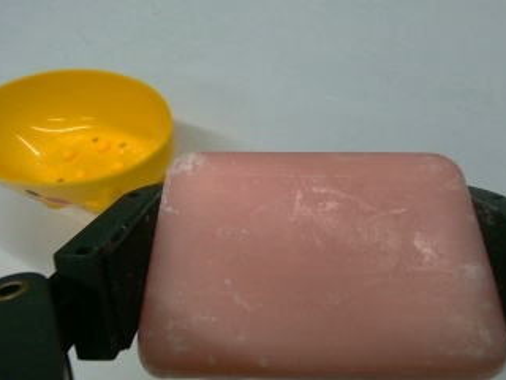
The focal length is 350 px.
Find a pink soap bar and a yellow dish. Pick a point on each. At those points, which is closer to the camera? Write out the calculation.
Pink soap bar: at (321, 277), depth ≈ 7.1 cm
Yellow dish: at (65, 133), depth ≈ 20.4 cm
Comparison: 7.1 < 20.4
Closer to the camera: pink soap bar
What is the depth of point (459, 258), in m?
0.07
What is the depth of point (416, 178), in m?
0.08
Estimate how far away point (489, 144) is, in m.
0.20
